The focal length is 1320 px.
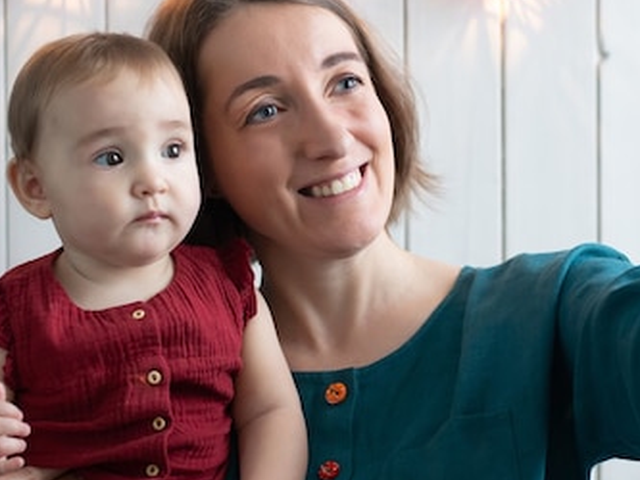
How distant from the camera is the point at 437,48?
2.24m

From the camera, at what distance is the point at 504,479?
126 centimetres

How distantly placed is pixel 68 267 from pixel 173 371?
16 centimetres

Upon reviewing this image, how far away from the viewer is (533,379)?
1.28 metres

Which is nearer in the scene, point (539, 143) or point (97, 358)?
point (97, 358)

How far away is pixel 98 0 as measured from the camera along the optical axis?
221cm

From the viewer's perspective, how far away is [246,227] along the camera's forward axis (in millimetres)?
1596

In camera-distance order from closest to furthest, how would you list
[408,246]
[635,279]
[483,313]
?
[635,279] → [483,313] → [408,246]

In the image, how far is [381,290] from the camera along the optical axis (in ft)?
4.87

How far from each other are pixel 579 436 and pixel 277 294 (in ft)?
1.42

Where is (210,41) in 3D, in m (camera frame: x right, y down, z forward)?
(-0.12, -0.23, 1.51)

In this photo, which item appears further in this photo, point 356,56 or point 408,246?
point 408,246

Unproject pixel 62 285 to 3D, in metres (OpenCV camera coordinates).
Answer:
(-0.26, 0.05, 1.34)

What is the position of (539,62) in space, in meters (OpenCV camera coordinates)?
(0.38, -0.31, 2.25)

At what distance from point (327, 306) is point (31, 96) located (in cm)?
40

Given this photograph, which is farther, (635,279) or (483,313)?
(483,313)

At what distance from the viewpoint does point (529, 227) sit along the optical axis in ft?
7.39

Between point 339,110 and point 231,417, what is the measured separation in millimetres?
350

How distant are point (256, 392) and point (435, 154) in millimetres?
960

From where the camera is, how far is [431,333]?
1409 millimetres

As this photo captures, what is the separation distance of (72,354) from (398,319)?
0.37 m

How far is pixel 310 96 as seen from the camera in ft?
4.68

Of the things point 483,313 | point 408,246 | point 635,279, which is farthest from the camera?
point 408,246
